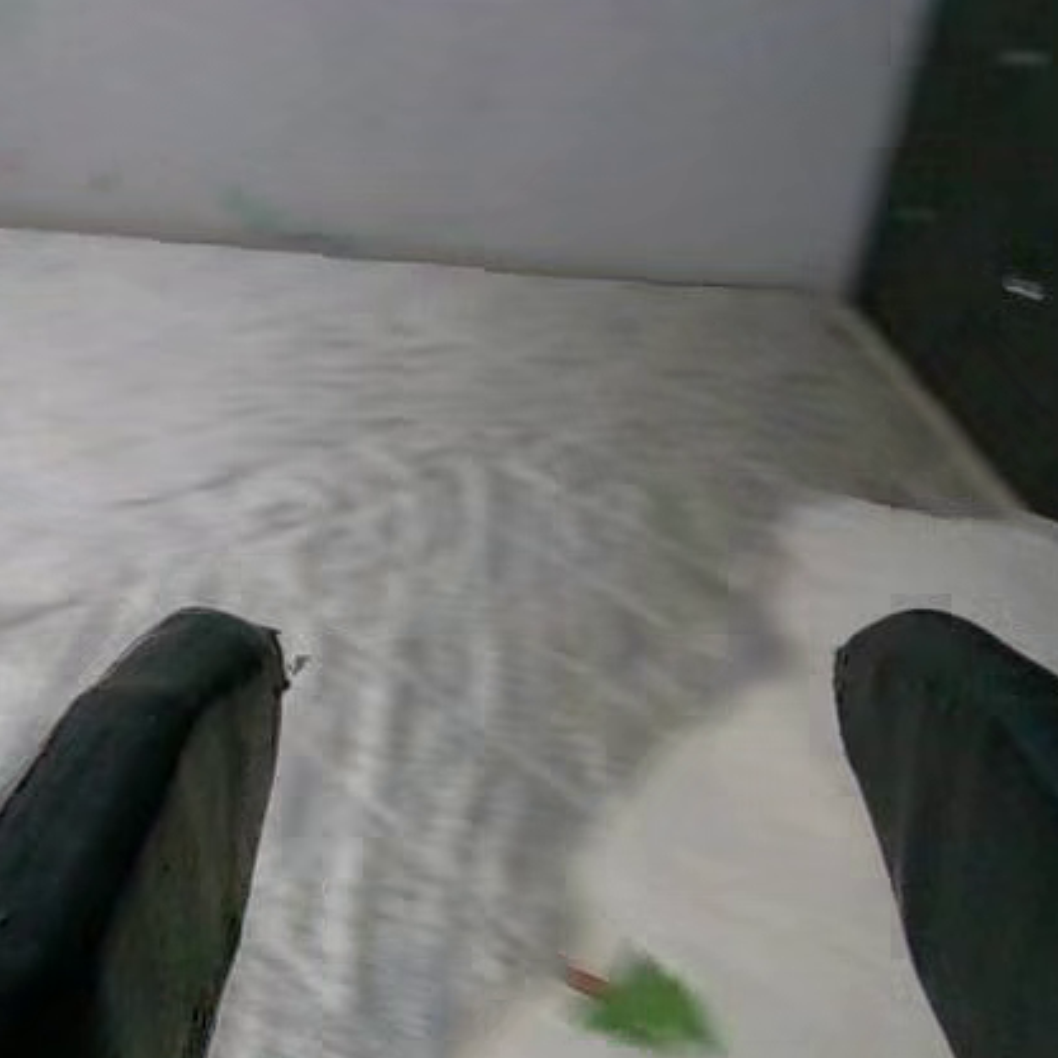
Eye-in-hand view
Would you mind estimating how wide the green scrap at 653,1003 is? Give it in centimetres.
4.2 cm

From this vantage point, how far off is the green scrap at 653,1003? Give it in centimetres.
36.3 cm

